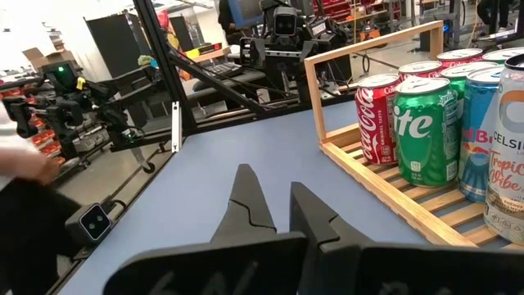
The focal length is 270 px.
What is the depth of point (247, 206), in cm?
8.6
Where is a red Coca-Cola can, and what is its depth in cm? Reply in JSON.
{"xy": [375, 91], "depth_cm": 36.8}
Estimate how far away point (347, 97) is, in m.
0.78
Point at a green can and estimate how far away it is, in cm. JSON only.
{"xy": [455, 73], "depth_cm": 33.0}
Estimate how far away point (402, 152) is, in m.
0.34
